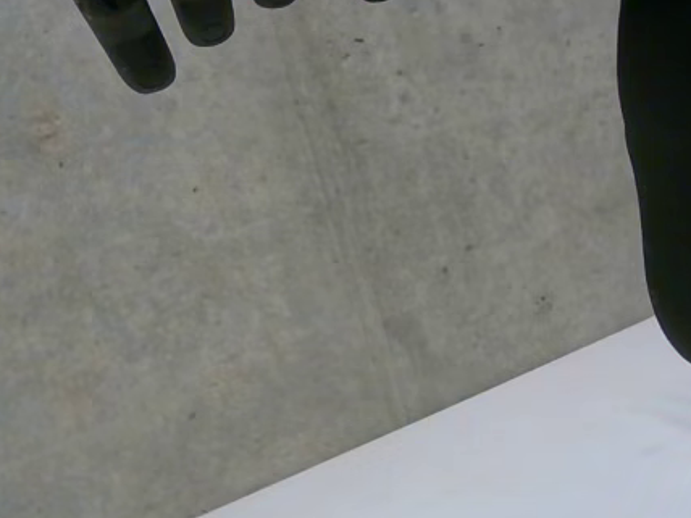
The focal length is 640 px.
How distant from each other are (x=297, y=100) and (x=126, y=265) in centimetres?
24.1

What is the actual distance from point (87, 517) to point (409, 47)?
1.926 feet

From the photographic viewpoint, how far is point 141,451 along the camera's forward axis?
2.137 feet

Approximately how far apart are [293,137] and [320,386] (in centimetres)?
26.8

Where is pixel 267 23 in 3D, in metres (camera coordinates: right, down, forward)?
(-0.081, -0.246, 0.663)

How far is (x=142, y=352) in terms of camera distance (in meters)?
0.648

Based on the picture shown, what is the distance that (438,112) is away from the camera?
714 mm

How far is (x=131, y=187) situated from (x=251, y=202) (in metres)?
0.116

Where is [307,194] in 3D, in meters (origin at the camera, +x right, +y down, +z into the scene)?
(-0.039, -0.069, 0.682)

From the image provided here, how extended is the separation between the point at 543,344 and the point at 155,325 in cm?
44.6

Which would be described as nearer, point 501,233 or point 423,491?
point 423,491

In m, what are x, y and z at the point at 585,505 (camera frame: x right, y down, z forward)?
(0.192, 0.198, 0.494)

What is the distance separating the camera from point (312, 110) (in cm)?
67.9

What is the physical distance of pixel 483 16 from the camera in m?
0.723

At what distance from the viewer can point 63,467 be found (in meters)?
0.635

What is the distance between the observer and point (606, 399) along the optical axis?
2.082ft

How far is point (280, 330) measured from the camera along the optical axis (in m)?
0.681

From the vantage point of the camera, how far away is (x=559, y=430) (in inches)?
24.05

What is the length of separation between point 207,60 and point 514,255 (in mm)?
406
